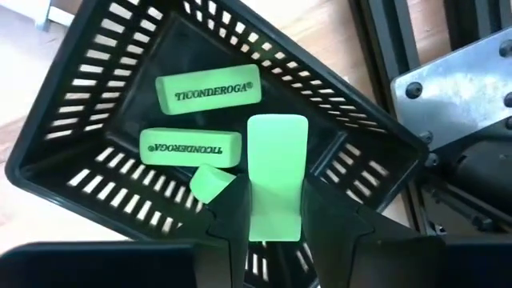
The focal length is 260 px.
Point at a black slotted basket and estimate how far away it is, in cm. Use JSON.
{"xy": [138, 40], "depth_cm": 13.1}
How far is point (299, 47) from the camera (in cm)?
10.2
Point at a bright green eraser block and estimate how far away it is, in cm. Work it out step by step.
Location: (276, 131)
Edge pixels: (250, 178), (303, 178)
Size in pixels = 303 - 250 = 53 px
True size ~ 2.0 cm
Distance = focal length * true size / size in pixels = 260 * 2.0 / 53 = 9.8 cm
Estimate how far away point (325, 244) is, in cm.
7.6
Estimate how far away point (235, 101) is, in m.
0.148
